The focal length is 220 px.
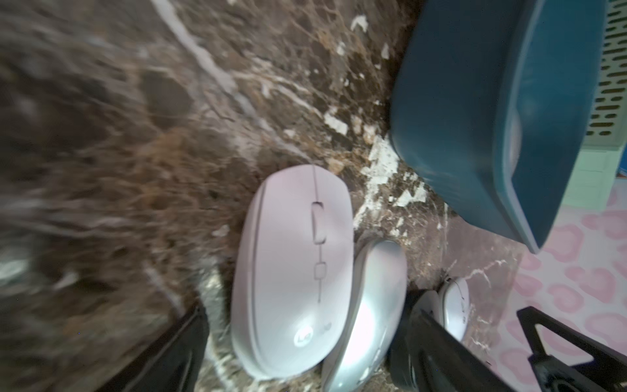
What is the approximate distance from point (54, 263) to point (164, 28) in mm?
78

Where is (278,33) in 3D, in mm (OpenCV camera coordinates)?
(-12, -65, 94)

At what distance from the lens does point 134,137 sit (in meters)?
0.073

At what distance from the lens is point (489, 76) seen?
0.283ft

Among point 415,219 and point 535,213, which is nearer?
point 415,219

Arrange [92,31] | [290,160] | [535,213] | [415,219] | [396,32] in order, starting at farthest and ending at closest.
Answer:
[535,213], [415,219], [396,32], [290,160], [92,31]

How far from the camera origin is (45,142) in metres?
0.063

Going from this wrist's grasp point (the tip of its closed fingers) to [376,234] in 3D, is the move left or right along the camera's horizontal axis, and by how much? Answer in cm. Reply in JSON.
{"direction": "right", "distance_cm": 5.2}

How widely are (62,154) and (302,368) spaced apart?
0.115 metres

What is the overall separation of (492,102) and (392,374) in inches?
9.18

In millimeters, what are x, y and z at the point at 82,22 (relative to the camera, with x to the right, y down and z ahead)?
(-64, -46, 62)

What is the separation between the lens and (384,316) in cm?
14.9

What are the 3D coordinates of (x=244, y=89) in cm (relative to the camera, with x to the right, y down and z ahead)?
(-2.5, -4.1, 9.1)

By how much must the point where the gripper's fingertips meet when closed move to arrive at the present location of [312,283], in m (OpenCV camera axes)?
(0.003, -0.015, 0.000)

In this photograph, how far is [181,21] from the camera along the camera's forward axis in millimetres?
75

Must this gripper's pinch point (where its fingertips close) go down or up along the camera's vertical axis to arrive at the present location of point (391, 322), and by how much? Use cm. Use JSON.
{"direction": "down", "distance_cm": 3.4}

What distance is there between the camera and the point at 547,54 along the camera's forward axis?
0.637 feet

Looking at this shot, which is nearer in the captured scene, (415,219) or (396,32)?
(396,32)

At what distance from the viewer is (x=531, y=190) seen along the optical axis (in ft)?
0.783

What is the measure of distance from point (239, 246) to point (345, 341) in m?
0.089

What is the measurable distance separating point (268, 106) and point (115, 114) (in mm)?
54

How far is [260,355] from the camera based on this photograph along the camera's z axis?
3.44 inches

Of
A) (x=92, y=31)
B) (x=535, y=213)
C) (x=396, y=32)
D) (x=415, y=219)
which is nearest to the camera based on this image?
(x=92, y=31)

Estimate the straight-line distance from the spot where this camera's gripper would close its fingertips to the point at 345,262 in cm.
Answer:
3.0

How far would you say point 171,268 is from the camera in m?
0.088

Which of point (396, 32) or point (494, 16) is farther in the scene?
point (396, 32)

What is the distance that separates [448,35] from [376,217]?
10.4 centimetres
